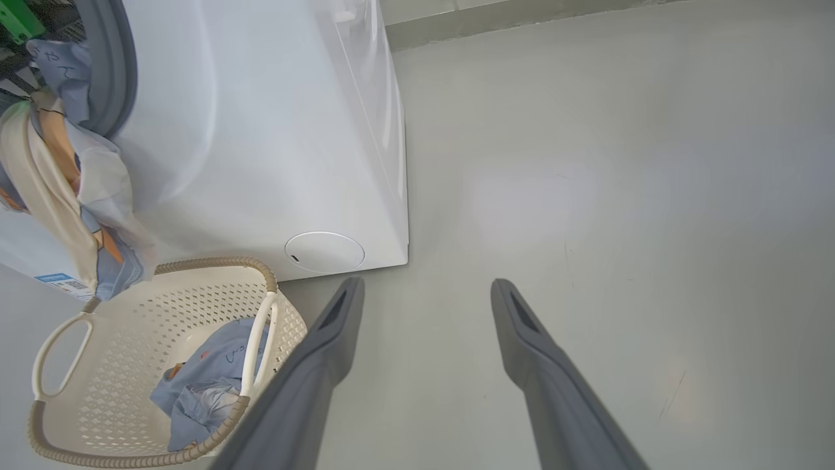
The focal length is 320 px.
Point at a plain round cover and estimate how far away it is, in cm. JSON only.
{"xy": [325, 250], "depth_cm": 43.4}
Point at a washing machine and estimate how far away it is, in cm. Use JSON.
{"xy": [260, 130], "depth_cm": 27.6}
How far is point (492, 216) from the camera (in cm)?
51.1
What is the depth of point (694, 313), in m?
0.379
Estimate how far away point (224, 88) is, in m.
0.242
